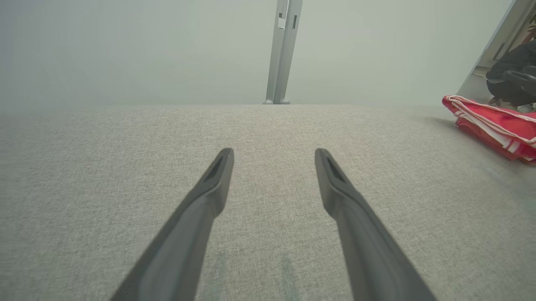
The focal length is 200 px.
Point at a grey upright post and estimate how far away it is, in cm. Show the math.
Position in the image: (283, 50)
Endpoints: (271, 50), (293, 53)
Size in the image = √((293 - 271)² + (53 - 50)²) = 22 px
Real size ≈ 7.3 cm
Distance from the camera = focal length · real size / size in the image = 200 · 7.3 / 22 = 66.4 cm
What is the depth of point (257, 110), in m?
0.360
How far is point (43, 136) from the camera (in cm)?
22.9
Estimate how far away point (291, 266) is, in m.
0.146
